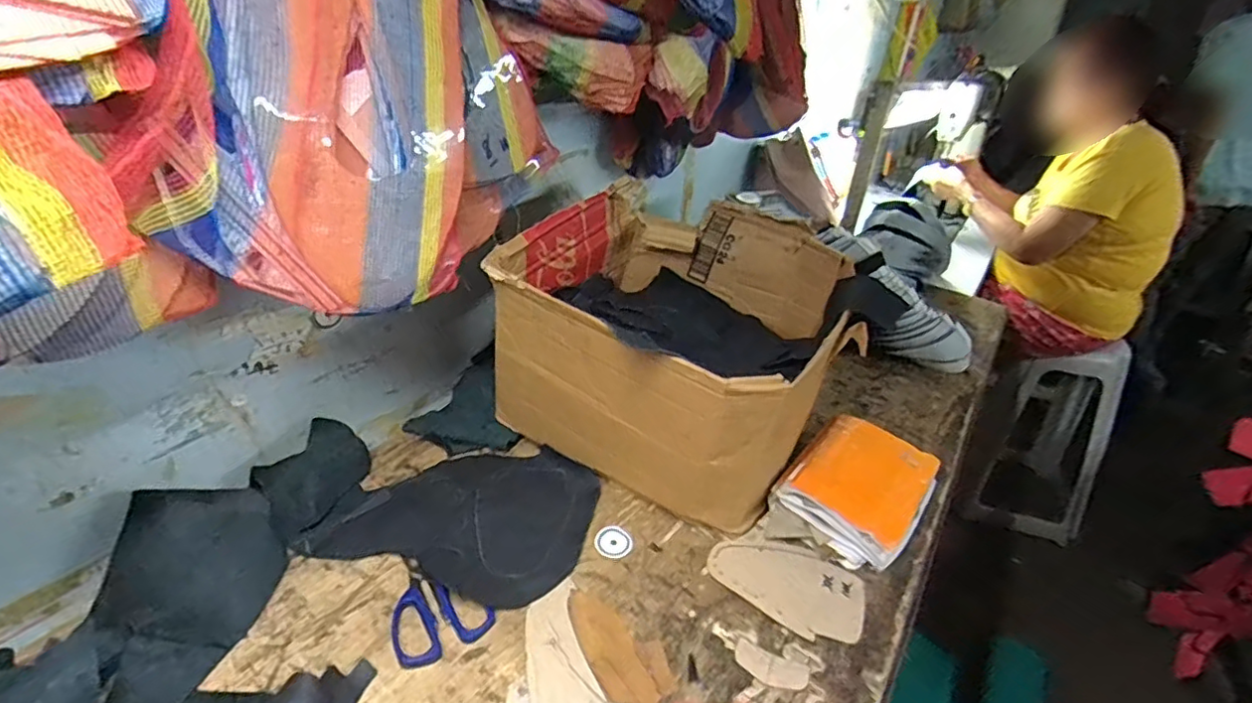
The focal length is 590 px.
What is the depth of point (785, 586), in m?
0.602
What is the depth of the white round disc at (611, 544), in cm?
64.5
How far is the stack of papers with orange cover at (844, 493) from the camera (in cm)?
70.7
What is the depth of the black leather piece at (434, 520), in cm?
66.7
